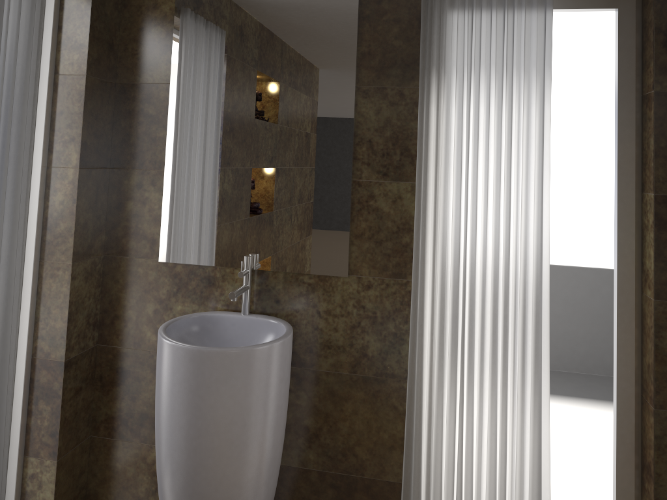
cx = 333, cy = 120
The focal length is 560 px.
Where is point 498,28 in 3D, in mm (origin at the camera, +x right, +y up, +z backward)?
(599, 335, -2044)

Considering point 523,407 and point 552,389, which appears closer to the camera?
point 523,407

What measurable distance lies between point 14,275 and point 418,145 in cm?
140

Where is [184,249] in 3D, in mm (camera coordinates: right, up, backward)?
(-594, -513, -2235)

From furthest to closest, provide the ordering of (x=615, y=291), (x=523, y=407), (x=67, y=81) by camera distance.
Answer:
(x=67, y=81) > (x=615, y=291) > (x=523, y=407)

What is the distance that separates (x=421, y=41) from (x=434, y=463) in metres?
1.49

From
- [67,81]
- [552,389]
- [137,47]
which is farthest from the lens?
[552,389]

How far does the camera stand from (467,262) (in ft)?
6.64

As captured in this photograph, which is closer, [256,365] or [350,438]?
[256,365]

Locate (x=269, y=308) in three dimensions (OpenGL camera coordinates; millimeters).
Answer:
(-246, -720, -2159)

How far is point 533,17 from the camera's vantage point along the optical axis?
6.73 ft

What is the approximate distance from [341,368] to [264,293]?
0.40m

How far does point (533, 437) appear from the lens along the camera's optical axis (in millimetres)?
1897

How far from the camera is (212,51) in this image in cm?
228

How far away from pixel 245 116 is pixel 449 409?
4.25 ft

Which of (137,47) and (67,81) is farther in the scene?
(137,47)

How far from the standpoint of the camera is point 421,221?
2.07 m

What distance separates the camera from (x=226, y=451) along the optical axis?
1.72 m

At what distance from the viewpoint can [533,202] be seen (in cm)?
200

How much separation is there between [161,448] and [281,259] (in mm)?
720

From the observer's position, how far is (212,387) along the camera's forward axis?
172cm

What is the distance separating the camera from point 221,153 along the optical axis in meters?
2.24

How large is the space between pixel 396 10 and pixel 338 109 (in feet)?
1.44
